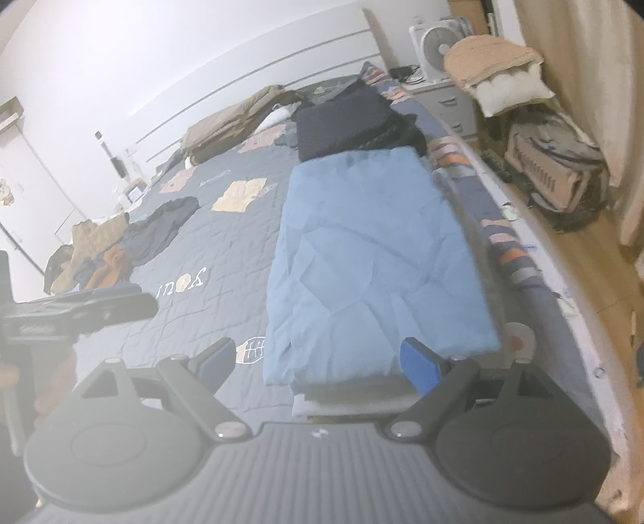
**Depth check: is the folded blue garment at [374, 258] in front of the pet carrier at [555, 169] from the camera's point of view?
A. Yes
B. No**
A.

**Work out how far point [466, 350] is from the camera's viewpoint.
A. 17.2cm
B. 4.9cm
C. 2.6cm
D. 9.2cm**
A.

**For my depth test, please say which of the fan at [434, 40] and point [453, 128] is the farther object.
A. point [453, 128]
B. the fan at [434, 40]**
A.

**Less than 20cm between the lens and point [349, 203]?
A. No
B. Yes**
A.

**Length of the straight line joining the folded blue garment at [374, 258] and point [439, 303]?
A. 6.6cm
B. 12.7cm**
A.

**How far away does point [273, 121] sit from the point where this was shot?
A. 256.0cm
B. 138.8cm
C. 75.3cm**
B.

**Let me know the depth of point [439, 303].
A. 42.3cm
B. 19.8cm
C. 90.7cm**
B.

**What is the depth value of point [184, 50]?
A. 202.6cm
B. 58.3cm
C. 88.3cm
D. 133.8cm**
D.

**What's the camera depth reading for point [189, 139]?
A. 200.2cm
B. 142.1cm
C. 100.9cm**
B.

